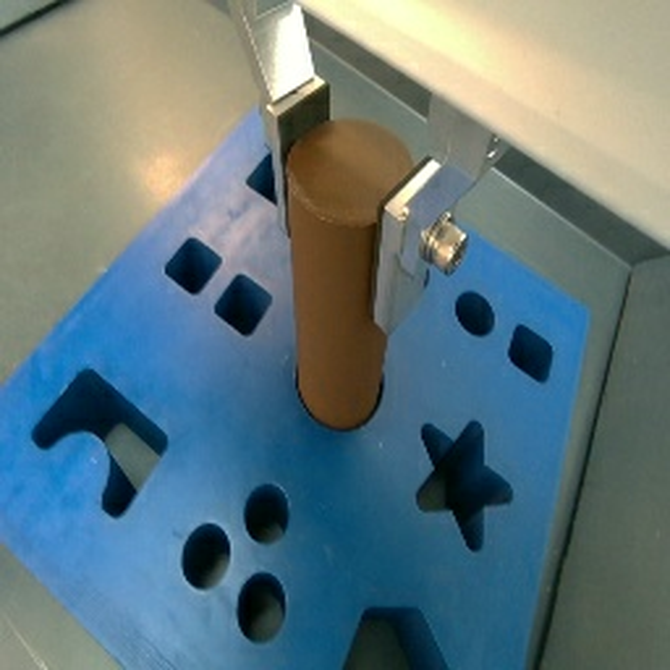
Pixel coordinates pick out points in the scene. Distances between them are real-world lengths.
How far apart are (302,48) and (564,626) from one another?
22.8cm

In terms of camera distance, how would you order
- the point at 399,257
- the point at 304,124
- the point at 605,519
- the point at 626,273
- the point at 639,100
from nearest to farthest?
1. the point at 639,100
2. the point at 399,257
3. the point at 304,124
4. the point at 605,519
5. the point at 626,273

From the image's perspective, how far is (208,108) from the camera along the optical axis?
345mm

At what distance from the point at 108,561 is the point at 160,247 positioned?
118mm

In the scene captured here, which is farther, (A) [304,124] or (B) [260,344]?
(B) [260,344]

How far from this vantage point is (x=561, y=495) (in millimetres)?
240

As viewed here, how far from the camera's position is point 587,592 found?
7.92 inches

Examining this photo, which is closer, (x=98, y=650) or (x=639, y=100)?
(x=639, y=100)

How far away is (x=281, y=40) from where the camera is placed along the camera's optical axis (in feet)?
0.407

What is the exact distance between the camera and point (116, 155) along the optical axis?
312mm

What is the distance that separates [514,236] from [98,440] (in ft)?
1.002

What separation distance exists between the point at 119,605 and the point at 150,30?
382 mm

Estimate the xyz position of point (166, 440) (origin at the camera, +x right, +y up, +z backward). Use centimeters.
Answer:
(-7.2, -3.6, -18.2)

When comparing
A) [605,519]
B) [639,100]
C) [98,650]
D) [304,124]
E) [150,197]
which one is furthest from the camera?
[150,197]

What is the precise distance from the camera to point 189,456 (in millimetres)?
175

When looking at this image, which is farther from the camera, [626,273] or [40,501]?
[626,273]

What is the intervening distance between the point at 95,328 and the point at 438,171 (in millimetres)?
167

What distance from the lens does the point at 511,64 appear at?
6.6 cm

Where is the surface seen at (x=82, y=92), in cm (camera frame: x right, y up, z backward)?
(-20.3, 15.1, -33.6)

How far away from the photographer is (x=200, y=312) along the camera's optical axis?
0.669 feet

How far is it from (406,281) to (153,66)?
1.111 feet

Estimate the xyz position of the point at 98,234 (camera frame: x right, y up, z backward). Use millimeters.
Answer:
(-158, 52, -279)

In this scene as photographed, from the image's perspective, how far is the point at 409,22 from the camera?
7.7cm
